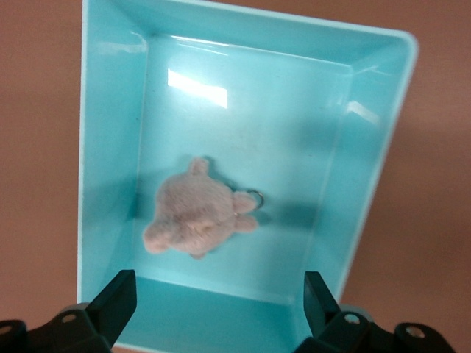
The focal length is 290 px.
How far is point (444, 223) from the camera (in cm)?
33.3
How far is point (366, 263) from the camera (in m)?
0.353
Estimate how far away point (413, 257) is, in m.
0.346
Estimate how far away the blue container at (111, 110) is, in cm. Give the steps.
Physical size: about 24.7 cm
Edges: (79, 174), (377, 180)
Size in the image = sqrt((377 - 79)^2 + (180 - 174)^2) = 298 px
Distance = focal length * physical size / size in the image = 290 * 24.7 / 298 = 24.0 cm
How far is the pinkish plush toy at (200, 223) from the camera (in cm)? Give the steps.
Physical size: about 8.6 cm
Edges: (158, 191), (224, 241)
Size in the image = sqrt((224 - 158)^2 + (241 - 191)^2) = 83 px
Distance = focal length * physical size / size in the image = 290 * 8.6 / 83 = 30.0 cm
